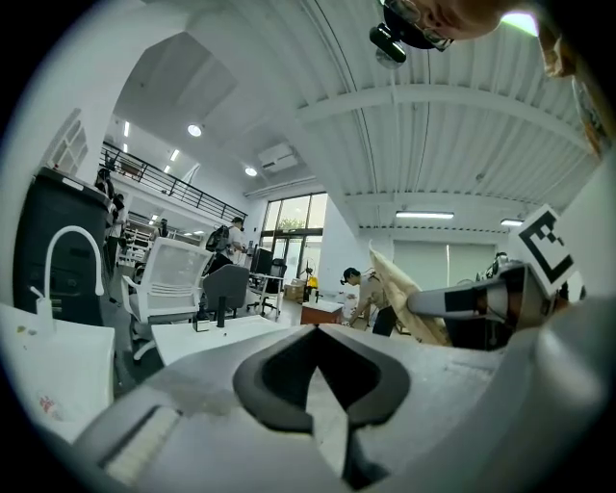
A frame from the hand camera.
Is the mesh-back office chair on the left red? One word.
No
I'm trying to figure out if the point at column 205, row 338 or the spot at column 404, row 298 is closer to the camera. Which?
spot at column 404, row 298
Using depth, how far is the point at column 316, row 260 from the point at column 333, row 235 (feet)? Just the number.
3.7
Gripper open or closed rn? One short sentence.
The gripper looks closed, with its jaw tips meeting.
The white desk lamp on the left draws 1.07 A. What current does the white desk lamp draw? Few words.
1.07 A
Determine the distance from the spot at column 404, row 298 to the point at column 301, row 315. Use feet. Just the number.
5.9
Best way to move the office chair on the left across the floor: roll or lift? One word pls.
Roll
